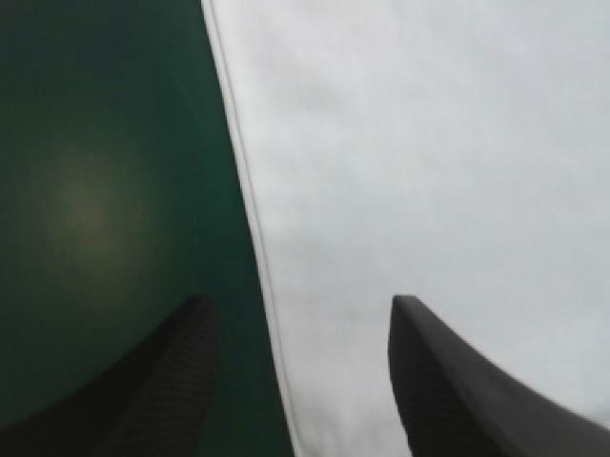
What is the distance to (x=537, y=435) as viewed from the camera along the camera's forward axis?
0.06 m

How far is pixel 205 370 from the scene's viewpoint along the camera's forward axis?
0.11 metres

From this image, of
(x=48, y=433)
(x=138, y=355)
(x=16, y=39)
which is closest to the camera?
(x=48, y=433)

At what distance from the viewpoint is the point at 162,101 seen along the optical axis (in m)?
0.17

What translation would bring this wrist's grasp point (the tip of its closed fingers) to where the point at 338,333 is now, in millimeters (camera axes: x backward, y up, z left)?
(-67, -19, -13)

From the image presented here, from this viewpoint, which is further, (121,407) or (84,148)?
(84,148)

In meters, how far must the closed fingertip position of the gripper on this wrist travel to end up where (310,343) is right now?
0.07

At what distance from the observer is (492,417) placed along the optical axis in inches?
2.67

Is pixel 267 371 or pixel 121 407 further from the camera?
pixel 267 371

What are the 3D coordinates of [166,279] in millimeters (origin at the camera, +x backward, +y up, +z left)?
(-179, -28, 51)

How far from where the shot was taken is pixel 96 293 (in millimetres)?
179

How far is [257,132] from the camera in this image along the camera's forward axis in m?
0.17

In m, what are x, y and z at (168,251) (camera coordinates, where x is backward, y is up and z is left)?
(-0.177, -0.018, 0.050)

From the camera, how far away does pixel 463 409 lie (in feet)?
0.24

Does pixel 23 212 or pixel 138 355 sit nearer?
pixel 138 355

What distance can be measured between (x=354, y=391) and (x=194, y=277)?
0.08 metres

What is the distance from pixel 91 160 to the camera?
0.17 m

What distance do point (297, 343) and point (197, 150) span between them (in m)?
0.08

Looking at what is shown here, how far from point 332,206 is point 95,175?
87 millimetres

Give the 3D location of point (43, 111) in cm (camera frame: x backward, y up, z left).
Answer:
(-16.8, 3.3, 9.1)

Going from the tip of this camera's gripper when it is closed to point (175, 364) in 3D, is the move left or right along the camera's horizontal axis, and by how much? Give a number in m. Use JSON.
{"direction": "left", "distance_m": 0.025}

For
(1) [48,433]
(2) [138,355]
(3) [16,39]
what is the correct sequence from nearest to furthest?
(1) [48,433]
(2) [138,355]
(3) [16,39]

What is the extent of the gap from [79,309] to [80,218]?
34mm

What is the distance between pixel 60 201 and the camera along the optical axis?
6.81 inches

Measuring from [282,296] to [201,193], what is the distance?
0.05 meters

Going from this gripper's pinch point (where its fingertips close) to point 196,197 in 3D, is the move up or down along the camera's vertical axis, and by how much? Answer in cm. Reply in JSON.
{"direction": "up", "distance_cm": 3.4}
